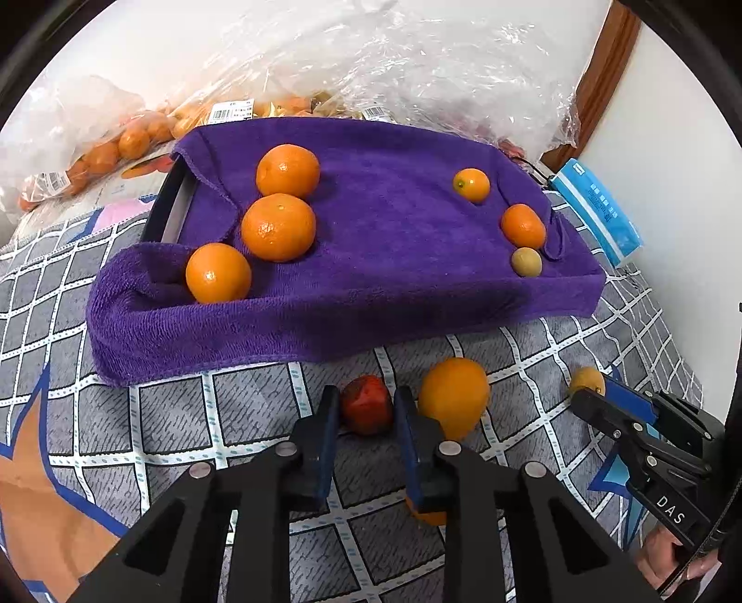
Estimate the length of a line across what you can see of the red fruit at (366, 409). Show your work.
Actual size ≈ 2.5 cm
Endpoints: (359, 377), (372, 435)
Size in pixels = sqrt((372 - 359)^2 + (435 - 377)^2) = 59 px
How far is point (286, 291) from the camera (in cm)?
14.2
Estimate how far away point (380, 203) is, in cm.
20.2
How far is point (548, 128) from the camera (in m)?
0.322
